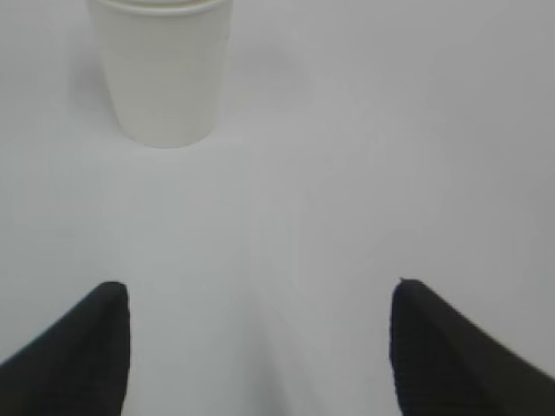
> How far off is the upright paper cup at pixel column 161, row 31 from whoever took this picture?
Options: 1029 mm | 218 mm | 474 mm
218 mm
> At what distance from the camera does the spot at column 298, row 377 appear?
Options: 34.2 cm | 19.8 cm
19.8 cm
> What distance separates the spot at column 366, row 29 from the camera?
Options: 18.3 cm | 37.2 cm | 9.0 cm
37.2 cm
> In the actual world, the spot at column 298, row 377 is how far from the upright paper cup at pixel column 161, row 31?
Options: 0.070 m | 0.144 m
0.144 m
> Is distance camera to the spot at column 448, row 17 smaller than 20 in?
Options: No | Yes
Yes
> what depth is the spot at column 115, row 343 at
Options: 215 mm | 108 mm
108 mm
